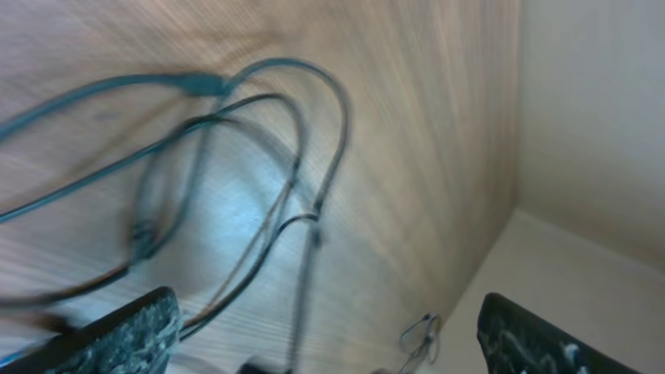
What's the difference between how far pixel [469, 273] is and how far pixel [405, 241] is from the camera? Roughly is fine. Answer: 15 inches.
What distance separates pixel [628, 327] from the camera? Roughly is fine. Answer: 30 inches.
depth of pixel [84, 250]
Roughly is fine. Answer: 7 inches.
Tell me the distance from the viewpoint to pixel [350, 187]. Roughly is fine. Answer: 13 inches.
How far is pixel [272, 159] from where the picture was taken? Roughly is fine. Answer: 10 inches.
